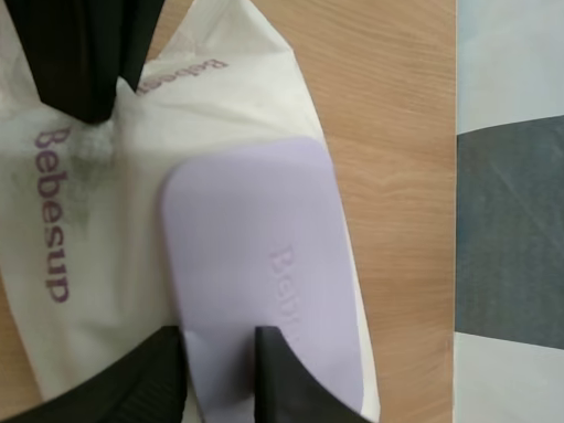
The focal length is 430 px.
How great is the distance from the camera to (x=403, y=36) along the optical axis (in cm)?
30.4

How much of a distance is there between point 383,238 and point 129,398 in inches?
9.12

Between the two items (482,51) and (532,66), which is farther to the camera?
(482,51)

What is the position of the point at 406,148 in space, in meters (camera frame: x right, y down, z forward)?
(0.086, -0.044, 0.301)

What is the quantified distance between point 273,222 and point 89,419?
0.070 m

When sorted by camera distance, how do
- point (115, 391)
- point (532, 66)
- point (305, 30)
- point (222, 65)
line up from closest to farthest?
point (115, 391) < point (222, 65) < point (305, 30) < point (532, 66)

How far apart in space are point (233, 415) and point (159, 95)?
0.089 m

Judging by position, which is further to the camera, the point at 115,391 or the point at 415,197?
the point at 415,197

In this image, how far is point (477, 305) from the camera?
0.317m

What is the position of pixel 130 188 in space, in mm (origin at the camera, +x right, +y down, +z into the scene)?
(-38, -6, 106)

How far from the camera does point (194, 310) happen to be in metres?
0.104

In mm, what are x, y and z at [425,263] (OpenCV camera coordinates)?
(103, 37, 308)

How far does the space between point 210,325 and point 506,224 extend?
272 millimetres

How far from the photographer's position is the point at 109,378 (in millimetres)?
77

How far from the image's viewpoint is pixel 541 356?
28.3 centimetres

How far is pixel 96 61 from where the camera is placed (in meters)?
0.101

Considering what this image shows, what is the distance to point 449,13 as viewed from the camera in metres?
0.342

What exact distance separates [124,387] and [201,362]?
3.4cm

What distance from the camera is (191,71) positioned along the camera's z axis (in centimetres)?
13.1

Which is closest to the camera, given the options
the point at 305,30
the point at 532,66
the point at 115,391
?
the point at 115,391

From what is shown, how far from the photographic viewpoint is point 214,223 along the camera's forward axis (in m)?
0.107

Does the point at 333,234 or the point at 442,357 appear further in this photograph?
the point at 442,357

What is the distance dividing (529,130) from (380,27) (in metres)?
0.126
